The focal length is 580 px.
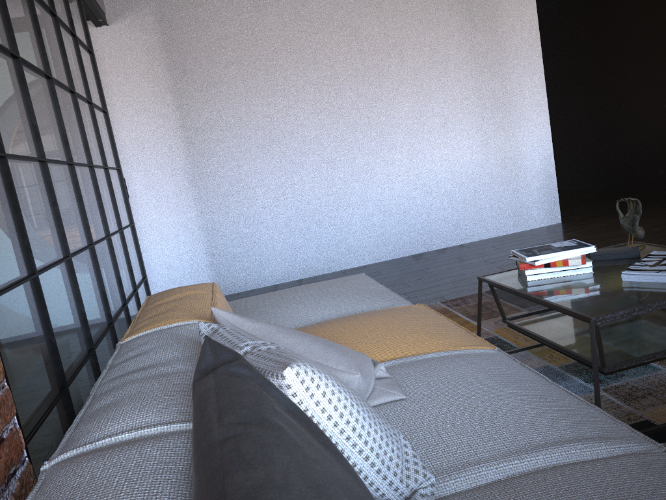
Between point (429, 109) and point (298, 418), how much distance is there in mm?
4819

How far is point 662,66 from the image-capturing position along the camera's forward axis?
597 centimetres

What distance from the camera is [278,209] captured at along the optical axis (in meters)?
5.10

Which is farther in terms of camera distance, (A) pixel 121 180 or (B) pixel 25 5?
(A) pixel 121 180

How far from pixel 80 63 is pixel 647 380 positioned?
10.7 feet

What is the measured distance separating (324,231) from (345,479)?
14.9 feet

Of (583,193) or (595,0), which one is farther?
(583,193)

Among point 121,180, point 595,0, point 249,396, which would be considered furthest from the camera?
point 595,0

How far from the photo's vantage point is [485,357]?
5.35 ft

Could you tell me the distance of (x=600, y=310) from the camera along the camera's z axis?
69.5 inches

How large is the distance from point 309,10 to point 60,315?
12.5ft

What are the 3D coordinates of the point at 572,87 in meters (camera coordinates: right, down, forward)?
(3.10, -2.15, 7.47)

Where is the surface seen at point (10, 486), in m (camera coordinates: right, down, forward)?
(-0.51, 0.37, 0.92)

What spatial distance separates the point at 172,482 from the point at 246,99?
4.53m

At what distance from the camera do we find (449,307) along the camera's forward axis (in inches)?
137

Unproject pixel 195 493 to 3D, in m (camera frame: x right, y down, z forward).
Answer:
(-0.15, 0.26, 0.64)

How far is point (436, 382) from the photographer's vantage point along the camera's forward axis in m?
1.42

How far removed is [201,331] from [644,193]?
6.60 m

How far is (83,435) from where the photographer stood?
0.94 meters

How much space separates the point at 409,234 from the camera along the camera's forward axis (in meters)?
5.37

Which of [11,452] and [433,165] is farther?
[433,165]

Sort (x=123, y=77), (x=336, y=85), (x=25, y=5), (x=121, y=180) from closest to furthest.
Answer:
(x=25, y=5) → (x=121, y=180) → (x=123, y=77) → (x=336, y=85)

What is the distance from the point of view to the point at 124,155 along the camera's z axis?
4.80m
